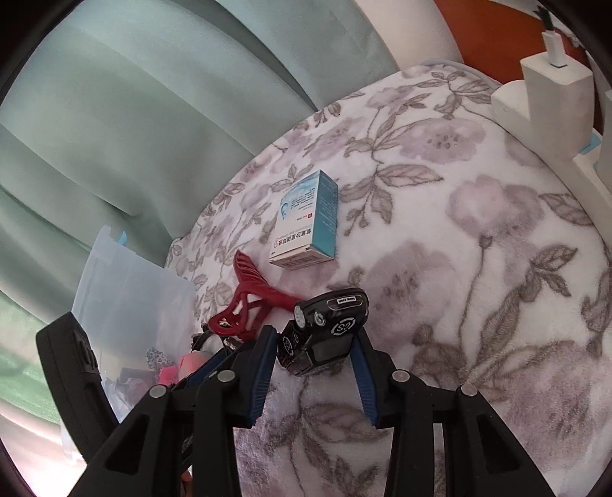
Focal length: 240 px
The camera is separated from pixel 371,293 by 13.5cm.
The distance from the camera to pixel 212,106 is 21.8cm.
The photo places pixel 128,192 at a depth of 30.4cm.
Of pixel 314,409 and pixel 273,268, the one in front from the camera's view is pixel 314,409.
The estimated distance from pixel 371,293 to pixel 128,192 is 41.9cm.
In camera coordinates, pixel 162,378 has a depth of 22.2cm.
The estimated distance from pixel 273,268 to pixel 162,378 is 19.9cm.
Pixel 285,270 lies at roughly 19.4cm from the camera.
